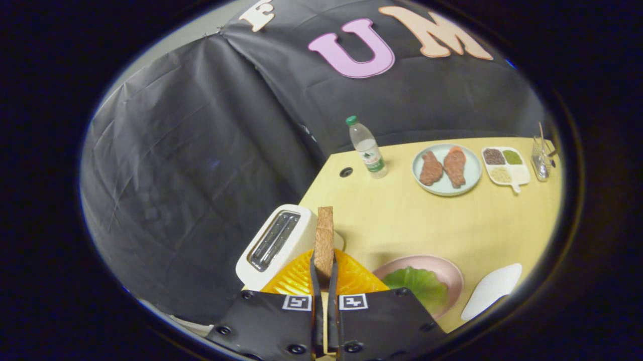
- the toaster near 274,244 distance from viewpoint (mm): 263
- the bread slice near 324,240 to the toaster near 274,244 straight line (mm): 182
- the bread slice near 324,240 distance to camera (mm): 120
